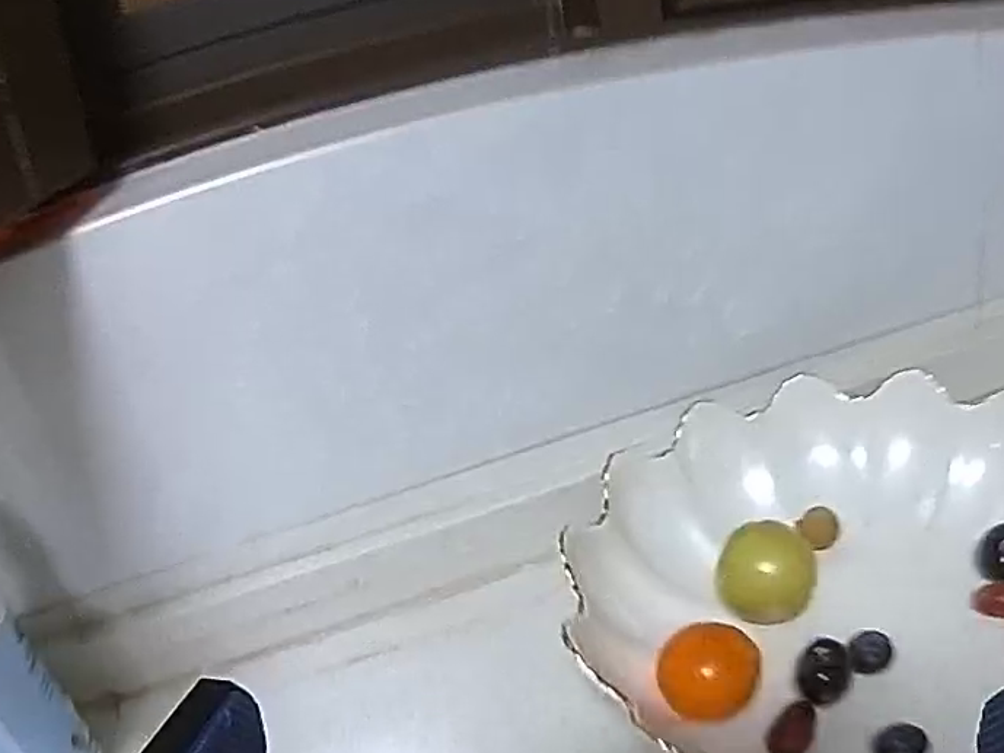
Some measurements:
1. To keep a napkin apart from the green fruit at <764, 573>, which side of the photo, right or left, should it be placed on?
left
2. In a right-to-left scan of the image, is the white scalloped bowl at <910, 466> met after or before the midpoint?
before
